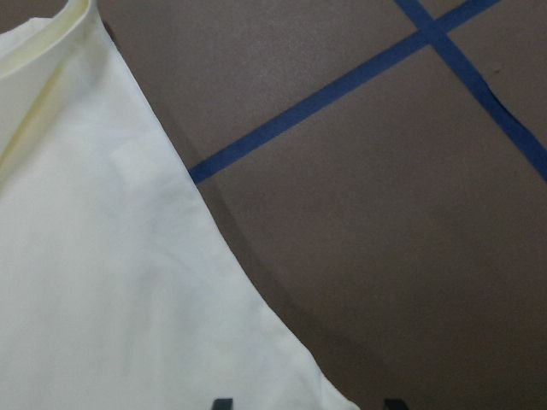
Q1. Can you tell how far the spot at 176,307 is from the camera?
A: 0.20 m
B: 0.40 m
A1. A

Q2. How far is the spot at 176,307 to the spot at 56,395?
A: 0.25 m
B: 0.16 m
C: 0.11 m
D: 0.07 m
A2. D

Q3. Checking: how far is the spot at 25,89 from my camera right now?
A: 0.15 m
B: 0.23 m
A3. B

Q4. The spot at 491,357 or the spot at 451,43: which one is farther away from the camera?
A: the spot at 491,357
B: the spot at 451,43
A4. B

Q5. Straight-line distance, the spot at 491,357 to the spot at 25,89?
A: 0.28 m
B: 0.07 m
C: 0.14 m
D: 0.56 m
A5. A

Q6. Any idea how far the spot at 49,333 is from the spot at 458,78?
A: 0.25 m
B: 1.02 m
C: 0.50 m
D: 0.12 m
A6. A

